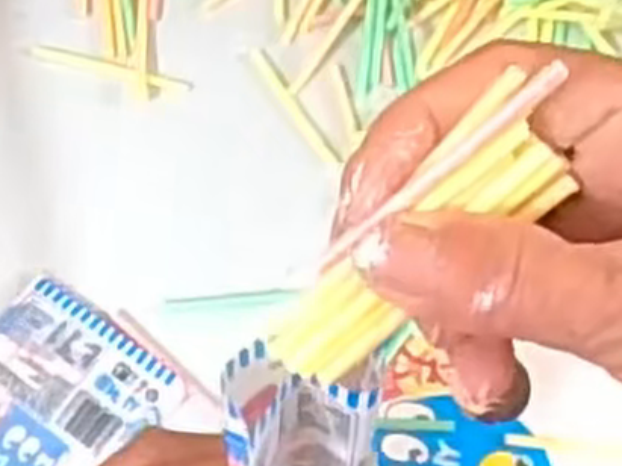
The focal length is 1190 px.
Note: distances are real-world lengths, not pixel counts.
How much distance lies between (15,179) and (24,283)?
0.045m

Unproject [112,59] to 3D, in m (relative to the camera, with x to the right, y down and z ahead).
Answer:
(-0.080, -0.070, 0.475)

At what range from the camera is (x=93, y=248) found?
0.442m

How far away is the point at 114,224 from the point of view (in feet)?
1.467

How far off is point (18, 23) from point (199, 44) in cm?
7.5

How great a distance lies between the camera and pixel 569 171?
239 millimetres

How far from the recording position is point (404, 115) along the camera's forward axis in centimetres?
23.2

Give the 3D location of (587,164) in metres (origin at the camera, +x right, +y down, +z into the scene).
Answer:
(0.053, -0.013, 0.236)

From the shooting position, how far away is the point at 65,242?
1.455 ft

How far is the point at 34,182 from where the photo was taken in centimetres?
45.3

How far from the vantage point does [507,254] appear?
0.713ft

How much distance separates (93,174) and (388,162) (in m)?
0.249

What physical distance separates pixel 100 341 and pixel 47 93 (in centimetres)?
10.9

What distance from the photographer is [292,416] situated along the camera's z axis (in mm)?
250

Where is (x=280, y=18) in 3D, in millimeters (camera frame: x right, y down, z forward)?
(-12, -87, 483)

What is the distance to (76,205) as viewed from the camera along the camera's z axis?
1.474 feet

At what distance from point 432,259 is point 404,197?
0.55 inches

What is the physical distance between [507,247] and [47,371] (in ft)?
0.792
